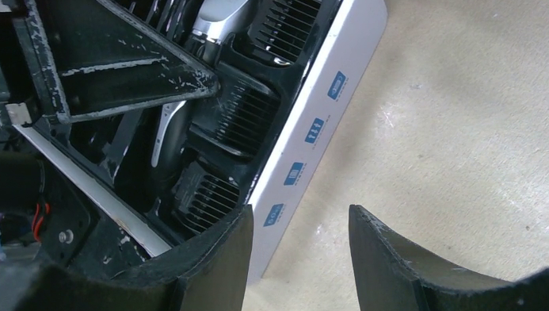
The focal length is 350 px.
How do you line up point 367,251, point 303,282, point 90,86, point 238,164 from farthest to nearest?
1. point 303,282
2. point 238,164
3. point 90,86
4. point 367,251

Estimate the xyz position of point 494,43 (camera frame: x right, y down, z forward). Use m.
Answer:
(0.129, -0.066, 0.190)

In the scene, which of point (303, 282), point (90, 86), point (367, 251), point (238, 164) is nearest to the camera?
point (367, 251)

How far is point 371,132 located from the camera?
22.2 cm

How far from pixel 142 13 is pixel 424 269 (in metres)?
0.27

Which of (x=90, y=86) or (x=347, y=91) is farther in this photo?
(x=347, y=91)

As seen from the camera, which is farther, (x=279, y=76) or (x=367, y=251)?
(x=279, y=76)

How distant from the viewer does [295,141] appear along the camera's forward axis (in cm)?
19.2

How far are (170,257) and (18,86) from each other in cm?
12.7

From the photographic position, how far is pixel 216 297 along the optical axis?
0.290 feet

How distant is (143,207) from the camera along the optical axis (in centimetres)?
24.9

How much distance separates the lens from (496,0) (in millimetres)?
191

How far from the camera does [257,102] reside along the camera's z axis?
0.672ft

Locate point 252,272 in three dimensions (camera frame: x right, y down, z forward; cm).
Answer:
(-1.5, 7.9, 23.5)

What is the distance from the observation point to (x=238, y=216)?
0.402 feet

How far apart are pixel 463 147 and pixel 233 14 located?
16.7cm

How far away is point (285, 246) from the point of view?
0.807ft

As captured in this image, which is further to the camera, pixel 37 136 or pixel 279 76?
pixel 37 136

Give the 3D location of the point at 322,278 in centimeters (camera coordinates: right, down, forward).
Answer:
(3.3, 8.3, 23.1)

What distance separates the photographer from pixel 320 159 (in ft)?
0.74

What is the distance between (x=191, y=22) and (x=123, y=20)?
0.256ft

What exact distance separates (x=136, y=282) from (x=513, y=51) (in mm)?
218

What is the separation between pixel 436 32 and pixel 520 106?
2.66 inches
